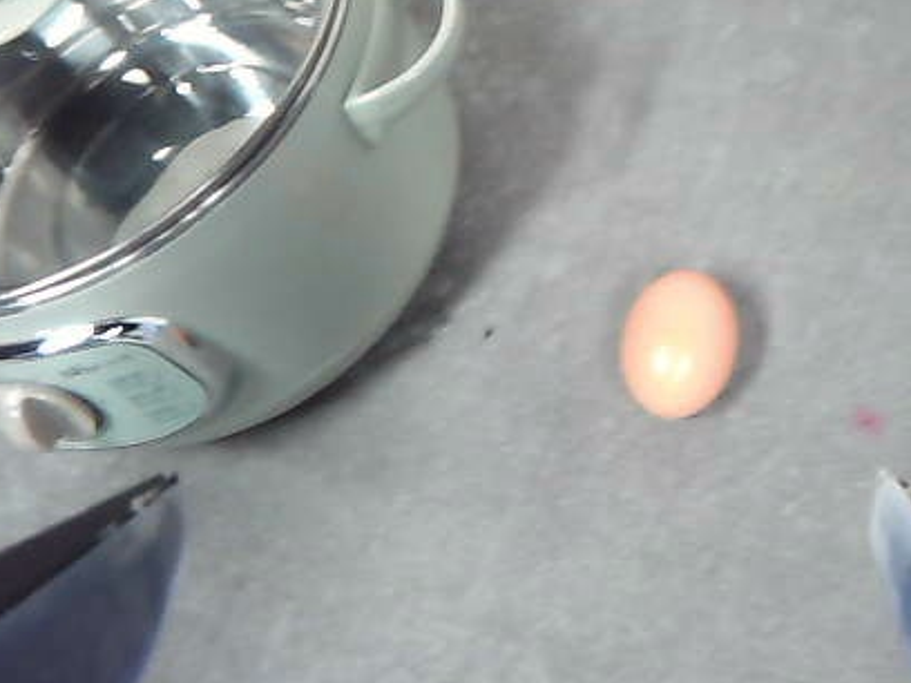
If this camera image were flipped horizontally twice, which side of the egg @ <682, 322> would the lid be on: right or left?
(1) right
(2) left

2

Which way does the lid slide in the picture if it's pulled away from the egg @ <682, 322>, left or right?
(1) right
(2) left

2

Scanning this photo from top to bottom, which do you reach first, the lid or the egg @ <682, 322>?
(1) the lid
(2) the egg

1

